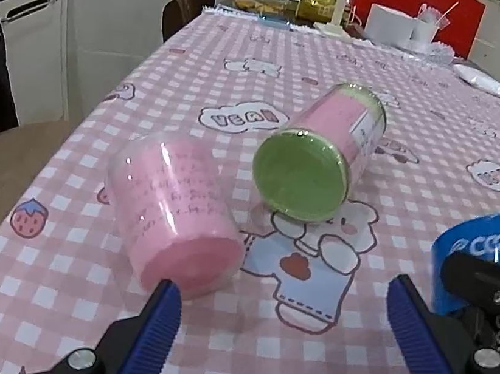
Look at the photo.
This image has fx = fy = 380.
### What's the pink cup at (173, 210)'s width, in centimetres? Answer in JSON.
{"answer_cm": 5.6}

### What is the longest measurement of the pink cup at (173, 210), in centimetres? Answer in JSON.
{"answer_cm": 8.6}

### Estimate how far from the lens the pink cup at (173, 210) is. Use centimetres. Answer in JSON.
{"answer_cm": 16.4}

